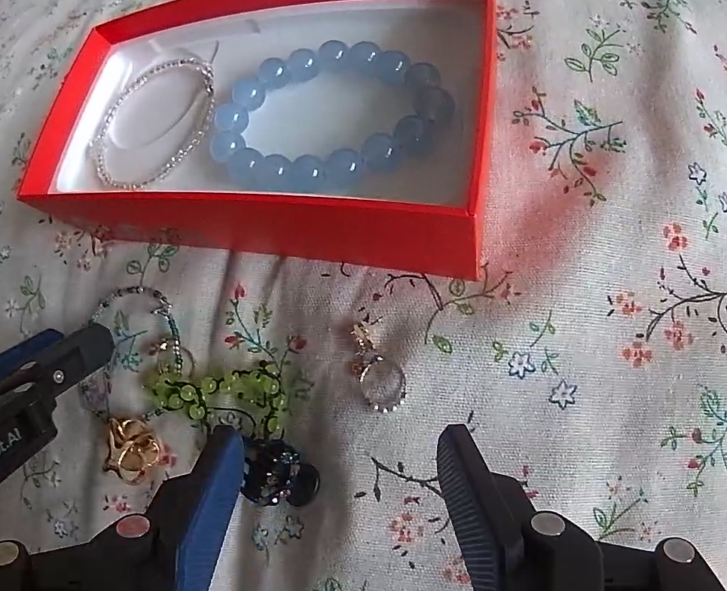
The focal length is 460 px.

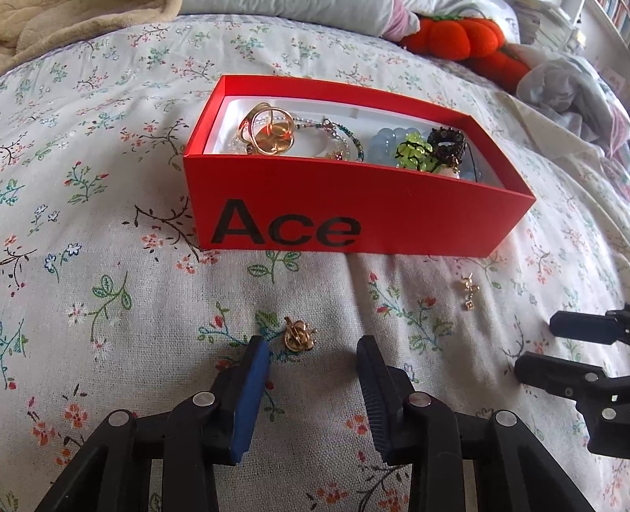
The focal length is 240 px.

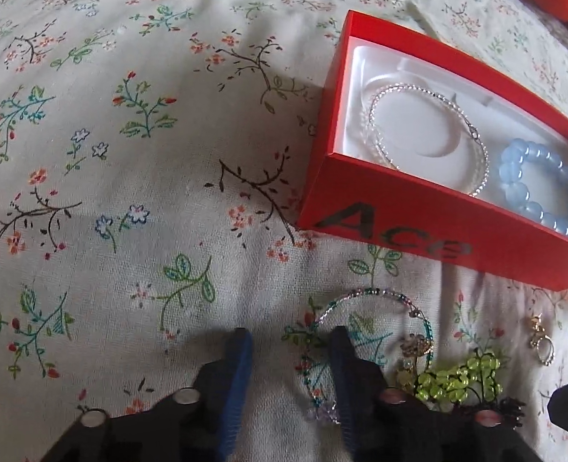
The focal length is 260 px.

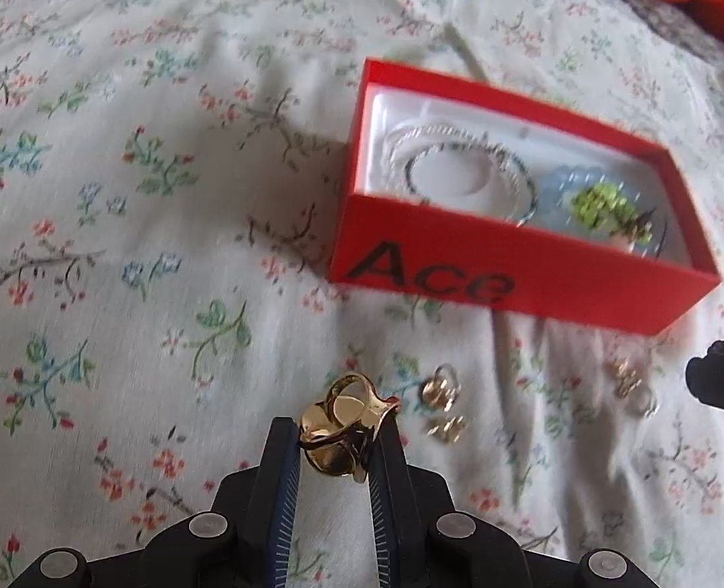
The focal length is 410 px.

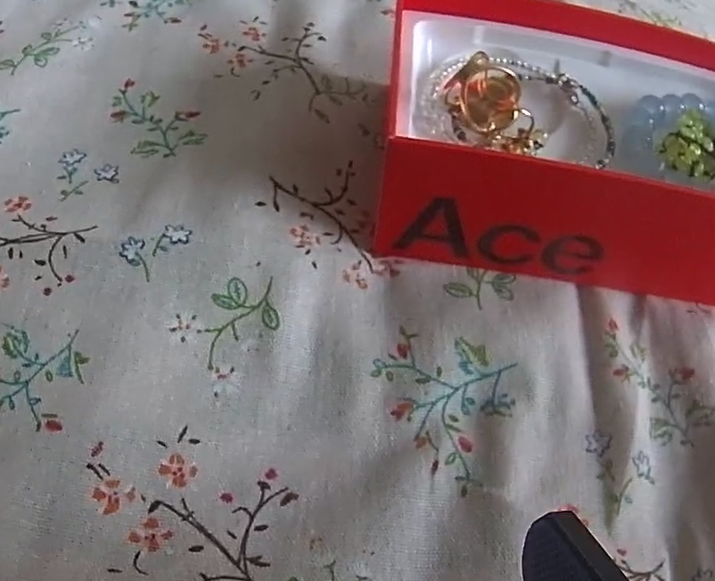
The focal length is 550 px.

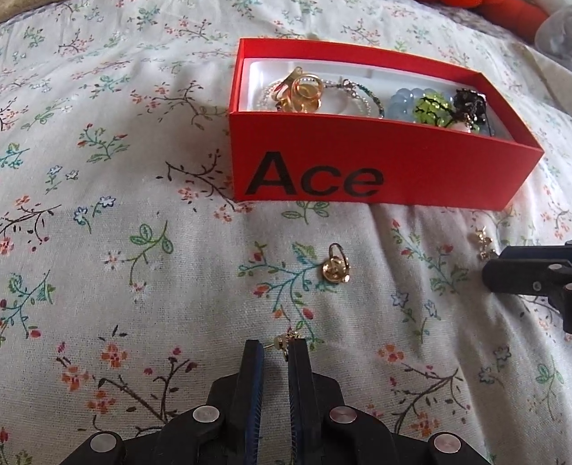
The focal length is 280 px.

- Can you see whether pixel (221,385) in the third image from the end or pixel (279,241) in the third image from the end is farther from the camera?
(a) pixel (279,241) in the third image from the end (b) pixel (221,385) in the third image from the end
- a
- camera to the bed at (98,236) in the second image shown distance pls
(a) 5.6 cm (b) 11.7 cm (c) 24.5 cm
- b
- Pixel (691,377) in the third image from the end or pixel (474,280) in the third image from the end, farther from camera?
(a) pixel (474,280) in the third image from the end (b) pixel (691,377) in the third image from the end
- a
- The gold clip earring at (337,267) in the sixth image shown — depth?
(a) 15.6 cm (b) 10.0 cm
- a
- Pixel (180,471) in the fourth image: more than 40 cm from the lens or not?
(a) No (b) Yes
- a
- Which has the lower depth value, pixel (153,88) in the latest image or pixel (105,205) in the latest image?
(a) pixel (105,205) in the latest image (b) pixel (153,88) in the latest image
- a
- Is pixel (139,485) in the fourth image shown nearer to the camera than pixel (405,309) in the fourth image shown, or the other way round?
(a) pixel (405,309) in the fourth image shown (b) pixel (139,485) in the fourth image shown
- b
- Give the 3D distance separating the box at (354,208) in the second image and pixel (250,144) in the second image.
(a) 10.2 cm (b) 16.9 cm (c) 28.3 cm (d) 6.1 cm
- d
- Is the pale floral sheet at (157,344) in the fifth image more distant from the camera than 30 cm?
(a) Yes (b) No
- b
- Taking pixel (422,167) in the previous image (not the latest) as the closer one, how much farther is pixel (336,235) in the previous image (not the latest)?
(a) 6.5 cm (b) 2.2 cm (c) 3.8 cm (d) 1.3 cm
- c
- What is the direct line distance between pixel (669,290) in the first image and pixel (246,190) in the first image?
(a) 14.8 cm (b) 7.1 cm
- a
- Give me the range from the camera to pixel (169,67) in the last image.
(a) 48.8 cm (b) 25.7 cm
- b
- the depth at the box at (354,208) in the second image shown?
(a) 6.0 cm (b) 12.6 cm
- b
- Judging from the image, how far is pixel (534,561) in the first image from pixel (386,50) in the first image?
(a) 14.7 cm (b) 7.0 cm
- a
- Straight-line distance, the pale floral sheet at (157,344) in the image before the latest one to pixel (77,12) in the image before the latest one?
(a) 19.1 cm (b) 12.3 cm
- a
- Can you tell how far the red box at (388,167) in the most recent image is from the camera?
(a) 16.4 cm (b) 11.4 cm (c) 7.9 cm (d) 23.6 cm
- a
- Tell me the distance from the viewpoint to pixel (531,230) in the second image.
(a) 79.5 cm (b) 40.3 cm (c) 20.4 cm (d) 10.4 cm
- c
